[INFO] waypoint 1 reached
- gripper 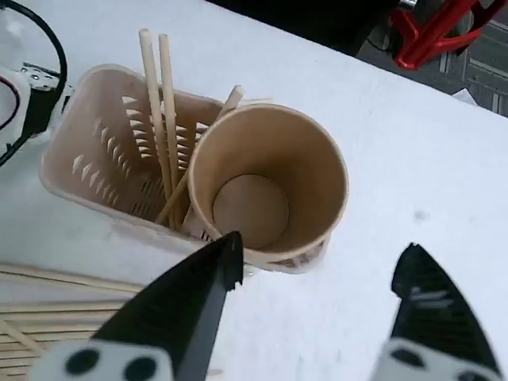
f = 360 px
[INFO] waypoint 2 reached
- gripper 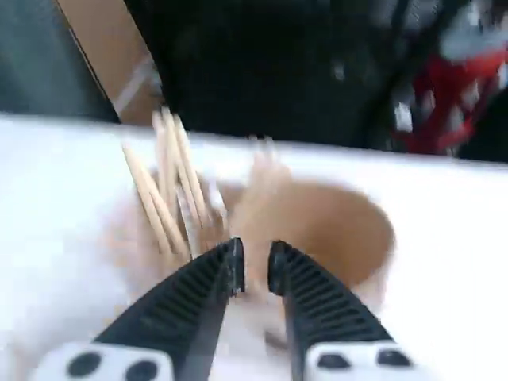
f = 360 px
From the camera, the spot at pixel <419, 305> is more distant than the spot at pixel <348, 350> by 25 cm.
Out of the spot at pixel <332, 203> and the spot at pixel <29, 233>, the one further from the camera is the spot at pixel <29, 233>.
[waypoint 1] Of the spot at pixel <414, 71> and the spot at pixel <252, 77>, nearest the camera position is the spot at pixel <252, 77>.
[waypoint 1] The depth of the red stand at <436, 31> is 117 cm.
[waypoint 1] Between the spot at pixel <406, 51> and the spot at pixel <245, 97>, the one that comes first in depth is the spot at pixel <245, 97>.
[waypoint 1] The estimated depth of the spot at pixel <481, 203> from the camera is 39 cm.
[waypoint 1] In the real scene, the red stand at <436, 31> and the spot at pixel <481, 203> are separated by 100 cm, point to point.
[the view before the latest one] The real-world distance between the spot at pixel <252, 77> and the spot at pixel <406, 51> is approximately 112 cm.
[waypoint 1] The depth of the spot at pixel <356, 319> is 33 cm.
